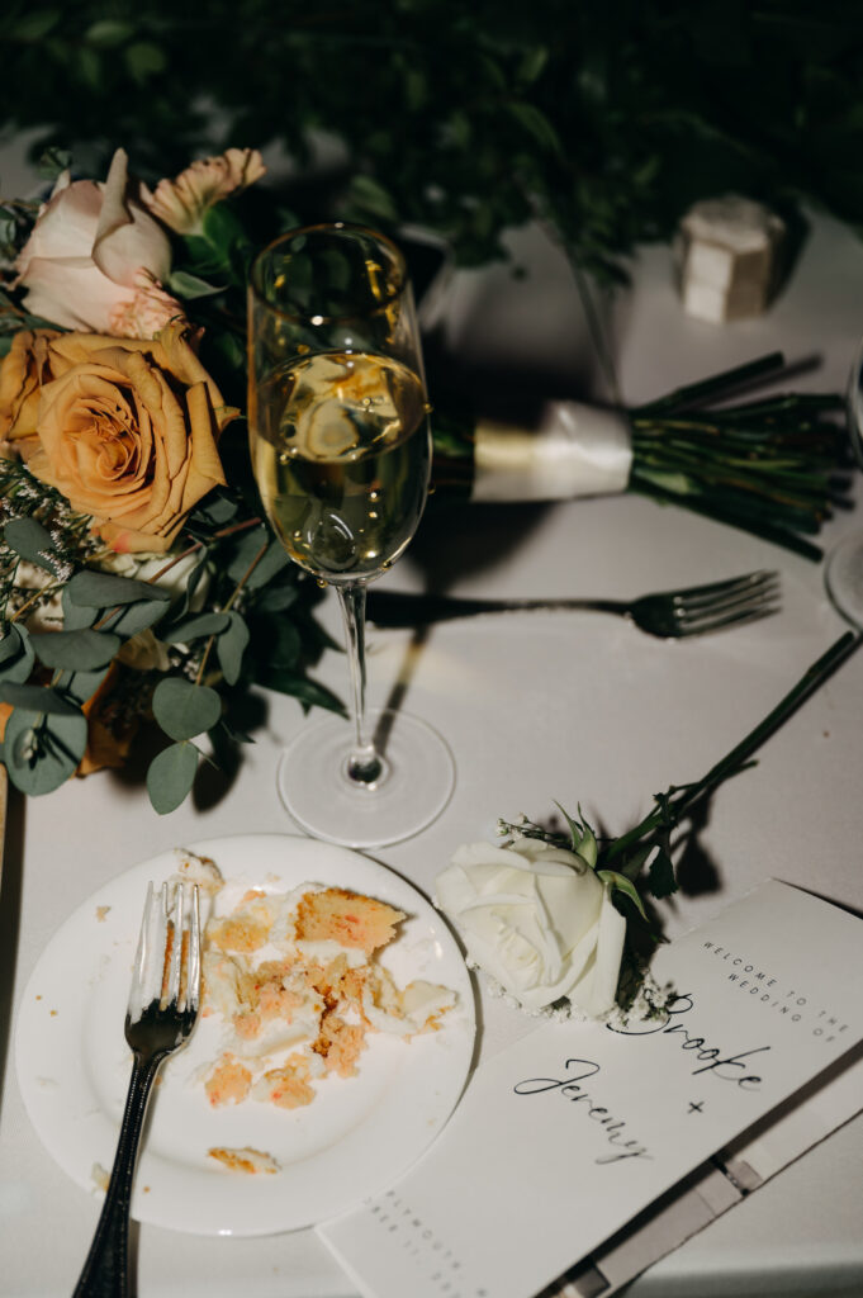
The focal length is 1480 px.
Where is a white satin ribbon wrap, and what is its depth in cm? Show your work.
Pixel: (553, 455)
Endpoints: (474, 468), (631, 444)
Apparent size = √((631 − 474)² + (468 − 444)²) = 159 px
Physical size ≈ 7.2 cm
Distance = focal length × physical size ÷ apparent size = 1480 × 7.2 ÷ 159 = 67.0 cm
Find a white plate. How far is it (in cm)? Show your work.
Pixel: (179, 1107)
Endpoints: (19, 1057), (468, 1065)
Apparent size = √((468 − 19)² + (1065 − 1057)²) = 449 px
Physical size ≈ 14.6 cm
Distance = focal length × physical size ÷ apparent size = 1480 × 14.6 ÷ 449 = 48.1 cm
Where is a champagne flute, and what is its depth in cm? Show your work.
Pixel: (346, 502)
Endpoints: (326, 227), (373, 846)
Apparent size = √((373 − 326)² + (846 − 227)²) = 621 px
Physical size ≈ 21.0 cm
Distance = focal length × physical size ÷ apparent size = 1480 × 21.0 ÷ 621 = 50.0 cm
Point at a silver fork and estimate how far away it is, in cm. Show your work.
Pixel: (640, 611)
Endpoints: (368, 611), (776, 604)
Apparent size = √((776 − 368)² + (611 − 604)²) = 408 px
Physical size ≈ 17.7 cm
Distance = focal length × physical size ÷ apparent size = 1480 × 17.7 ÷ 408 = 64.2 cm
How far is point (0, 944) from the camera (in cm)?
53.5
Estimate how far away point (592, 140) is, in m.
0.882
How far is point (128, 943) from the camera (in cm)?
51.8
